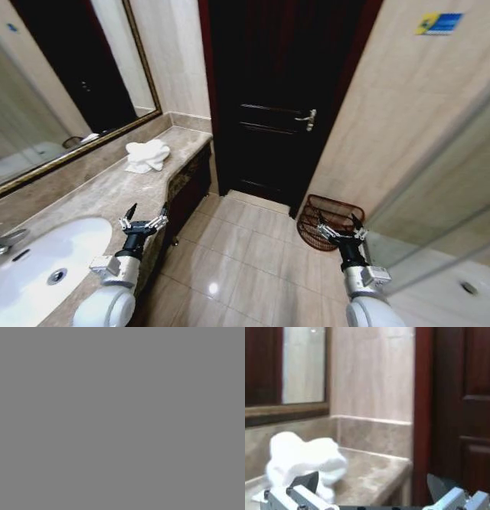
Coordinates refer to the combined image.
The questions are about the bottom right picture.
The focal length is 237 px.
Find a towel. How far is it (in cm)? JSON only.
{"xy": [304, 457], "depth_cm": 60.1}
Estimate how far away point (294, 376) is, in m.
1.27
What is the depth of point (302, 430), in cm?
91.8
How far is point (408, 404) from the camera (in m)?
1.02
